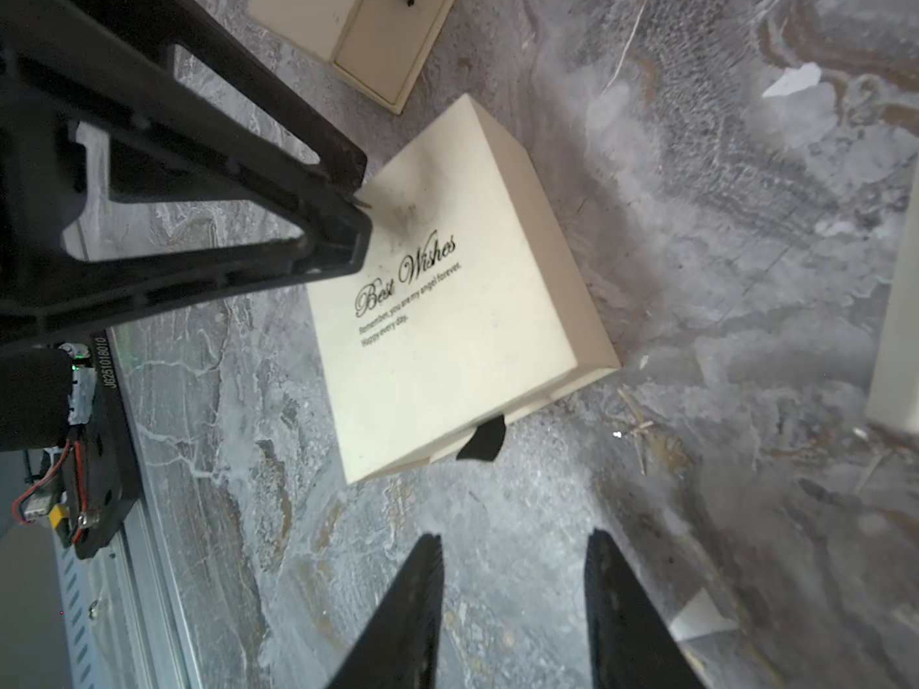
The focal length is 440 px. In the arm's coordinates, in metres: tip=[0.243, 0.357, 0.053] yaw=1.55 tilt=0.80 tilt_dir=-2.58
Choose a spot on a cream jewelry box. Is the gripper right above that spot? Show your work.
Cream jewelry box: pixel (458, 302)
Spot straight below the gripper: (585, 518)
Gap right in the image ≈ -0.020 m
Gap up in the image ≈ 0.056 m
Image right, in the arm's axes = (cos(yaw), sin(yaw)) = (cos(1.55), sin(1.55)) = (0.021, 1.000)
Image up, in the arm's axes = (-sin(yaw), cos(yaw)) = (-1.000, 0.021)
Move = gap right * image right + gap up * image up = -0.020 * (0.021, 1.000) + 0.056 * (-1.000, 0.021) = (-0.056, -0.019) m
New position = tip + move = (0.243, 0.357) + (-0.056, -0.019) = (0.187, 0.338) m
Distance to move = sqrt((-0.056)^2 + (-0.019)^2) = 0.059 m
Lined up (within 0.02 m)? 0.059 >= 0.02, so no
